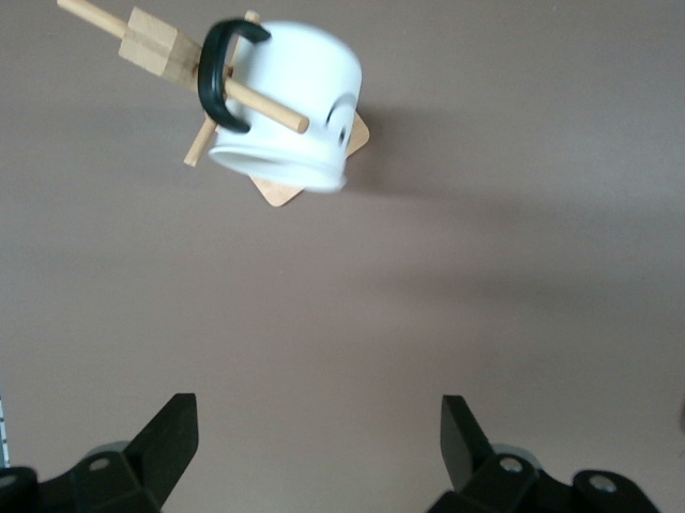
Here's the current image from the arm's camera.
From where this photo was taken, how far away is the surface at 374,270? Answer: 56.9 cm
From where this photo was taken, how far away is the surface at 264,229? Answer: 56.9 cm
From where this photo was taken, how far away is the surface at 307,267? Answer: 57.5 cm
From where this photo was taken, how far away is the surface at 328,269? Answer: 57.4 cm
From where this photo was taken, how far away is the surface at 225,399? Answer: 62.6 cm
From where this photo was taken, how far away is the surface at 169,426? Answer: 12.9 cm
